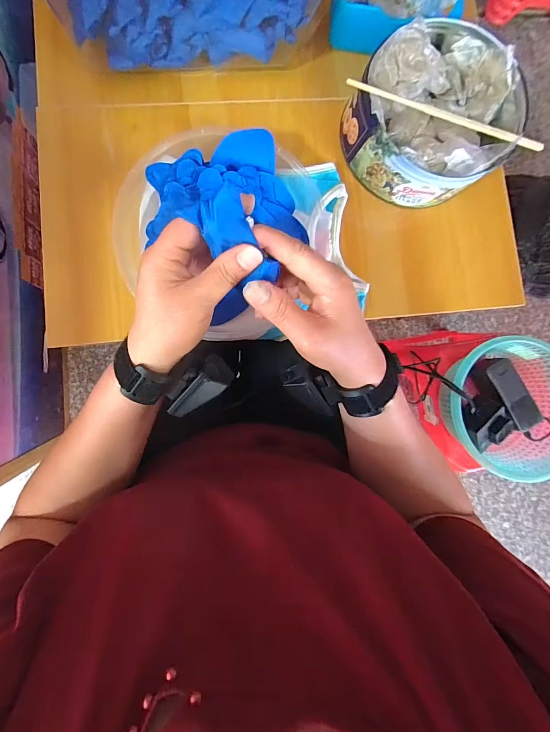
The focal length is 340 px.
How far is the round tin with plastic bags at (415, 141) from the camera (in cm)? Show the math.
Edge pixels: (433, 17), (431, 207)
Actual size ≈ 23.1 cm
Apparent size = √((433 − 431)² + (207 − 17)²) = 190 px
Distance from the camera = focal length × actual size / apparent size = 340 × 23.1 / 190 = 41.3 cm
